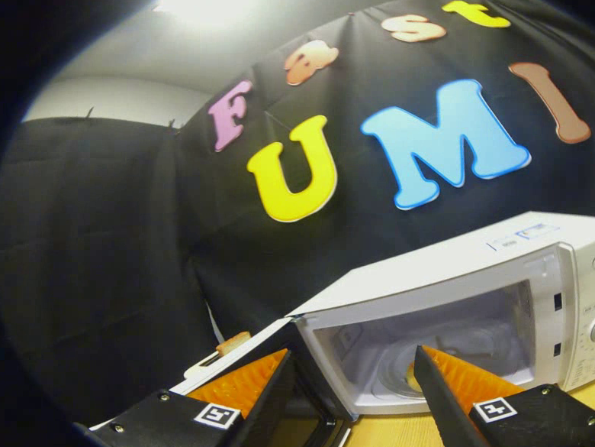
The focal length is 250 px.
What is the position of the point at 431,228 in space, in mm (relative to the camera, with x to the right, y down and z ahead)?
(296, 8, 502)

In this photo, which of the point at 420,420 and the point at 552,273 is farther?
the point at 420,420

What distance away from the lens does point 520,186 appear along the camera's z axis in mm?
371

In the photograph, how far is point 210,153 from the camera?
97.3cm

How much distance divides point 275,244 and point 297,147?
341 millimetres

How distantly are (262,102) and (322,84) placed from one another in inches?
9.98

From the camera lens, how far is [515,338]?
0.759 feet

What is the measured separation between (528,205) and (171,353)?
118.3cm

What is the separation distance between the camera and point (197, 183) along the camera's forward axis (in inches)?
39.02

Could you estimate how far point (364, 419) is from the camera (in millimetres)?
255

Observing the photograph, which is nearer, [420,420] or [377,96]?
[420,420]

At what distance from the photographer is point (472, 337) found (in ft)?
1.005

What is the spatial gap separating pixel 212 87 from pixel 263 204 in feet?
7.242

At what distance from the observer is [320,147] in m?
0.677

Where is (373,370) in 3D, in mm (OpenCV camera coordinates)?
(115, 282, 335)

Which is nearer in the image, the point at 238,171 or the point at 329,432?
the point at 329,432

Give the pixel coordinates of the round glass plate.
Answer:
(468, 351)

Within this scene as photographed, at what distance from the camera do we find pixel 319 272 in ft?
2.198
